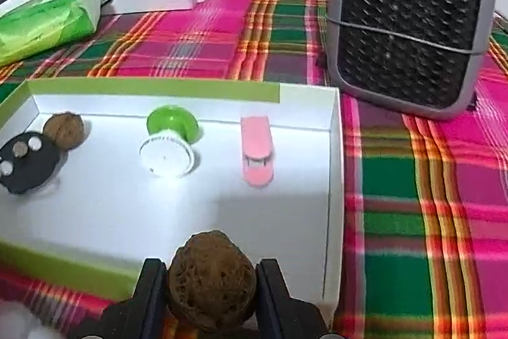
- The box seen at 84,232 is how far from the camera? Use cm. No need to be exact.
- Roughly 21 centimetres.
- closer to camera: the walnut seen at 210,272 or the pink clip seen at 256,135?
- The walnut.
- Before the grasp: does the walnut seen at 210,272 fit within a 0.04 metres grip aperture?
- Yes.
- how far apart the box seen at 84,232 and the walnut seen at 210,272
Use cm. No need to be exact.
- Roughly 13 centimetres.
